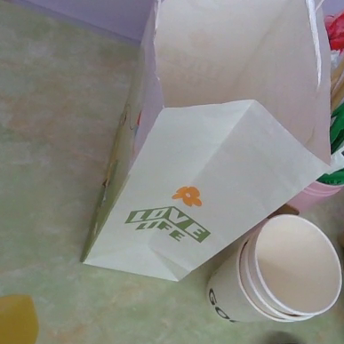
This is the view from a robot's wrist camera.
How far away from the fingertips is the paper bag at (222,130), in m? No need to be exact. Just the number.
0.12
